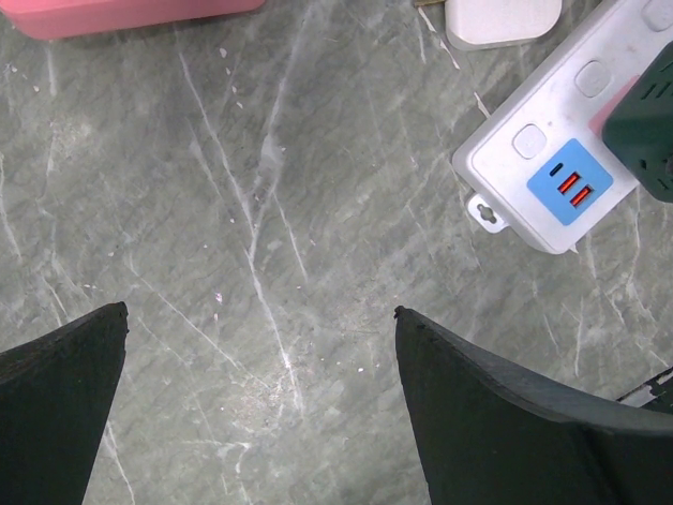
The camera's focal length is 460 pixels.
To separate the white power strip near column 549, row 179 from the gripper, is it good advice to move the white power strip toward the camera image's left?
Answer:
no
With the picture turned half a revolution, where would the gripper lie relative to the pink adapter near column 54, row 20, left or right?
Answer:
left
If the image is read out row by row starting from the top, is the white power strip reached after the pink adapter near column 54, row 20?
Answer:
yes
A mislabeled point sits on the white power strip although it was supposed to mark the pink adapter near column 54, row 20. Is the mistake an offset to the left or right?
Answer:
right
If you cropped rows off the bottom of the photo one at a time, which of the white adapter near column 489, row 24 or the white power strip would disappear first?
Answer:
the white power strip
